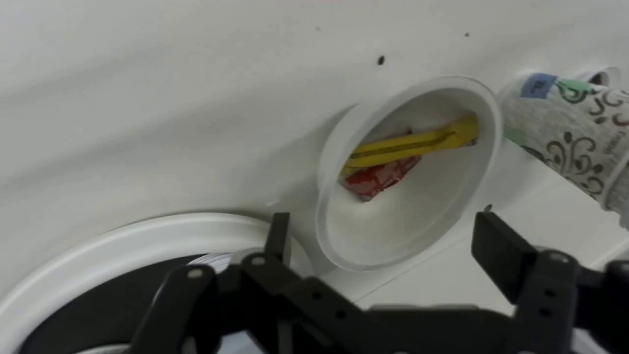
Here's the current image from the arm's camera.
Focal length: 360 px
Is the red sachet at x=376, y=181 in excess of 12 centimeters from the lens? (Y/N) Y
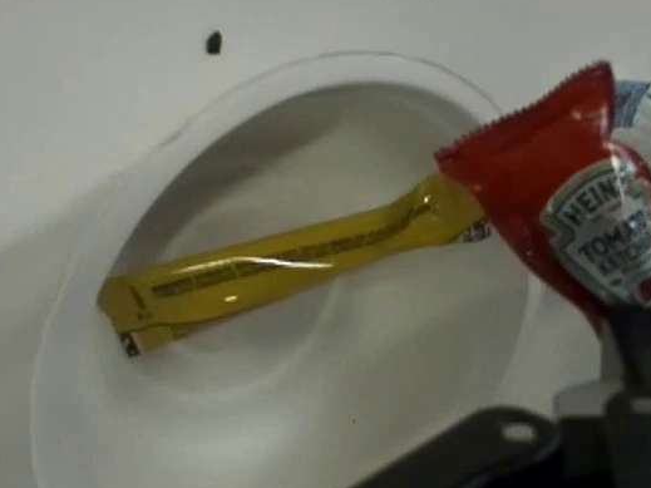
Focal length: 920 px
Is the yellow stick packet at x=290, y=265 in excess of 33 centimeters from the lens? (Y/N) N
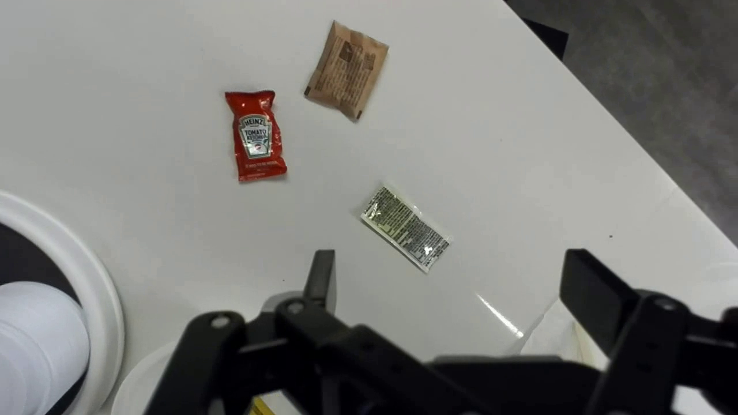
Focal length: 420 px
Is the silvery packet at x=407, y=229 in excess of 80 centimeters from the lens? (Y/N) N
